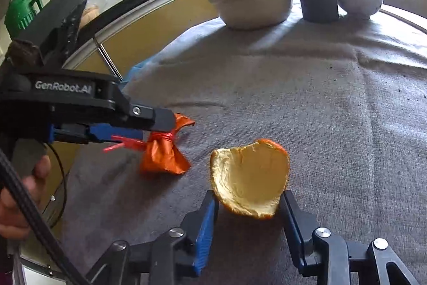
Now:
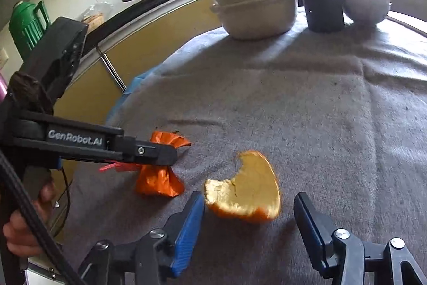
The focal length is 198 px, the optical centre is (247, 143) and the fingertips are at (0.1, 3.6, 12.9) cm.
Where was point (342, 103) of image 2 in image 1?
[338, 85]
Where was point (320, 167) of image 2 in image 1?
[320, 141]
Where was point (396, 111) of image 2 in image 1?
[389, 92]
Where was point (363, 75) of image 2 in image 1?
[357, 60]
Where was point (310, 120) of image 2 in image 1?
[309, 100]
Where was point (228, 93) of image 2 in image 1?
[227, 77]
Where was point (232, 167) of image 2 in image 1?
[235, 143]
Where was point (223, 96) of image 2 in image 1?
[222, 81]
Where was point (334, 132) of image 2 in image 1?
[332, 110]
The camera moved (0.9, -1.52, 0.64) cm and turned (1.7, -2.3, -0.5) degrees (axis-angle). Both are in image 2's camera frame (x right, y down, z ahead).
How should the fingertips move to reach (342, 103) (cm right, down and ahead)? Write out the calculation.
Match in image 1: (338, 85)
Lens distortion: too large to triangulate
Depth ≈ 17.7 cm
Right of the camera ≈ 9.4 cm
Down from the camera ≈ -3.9 cm
Offset = (right, down, depth) - fingertips = (9.4, -3.9, 17.7) - (0.1, 3.6, 12.9) = (9.3, -7.5, 4.8) cm
Between the fingers? no
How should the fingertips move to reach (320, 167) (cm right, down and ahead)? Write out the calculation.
Match in image 1: (320, 141)
Lens distortion: too large to triangulate
Depth ≈ 14.2 cm
Right of the camera ≈ 5.6 cm
Down from the camera ≈ 1.8 cm
Offset = (right, down, depth) - fingertips = (5.6, 1.8, 14.2) - (0.1, 3.6, 12.9) = (5.5, -1.8, 1.3) cm
Between the fingers? no
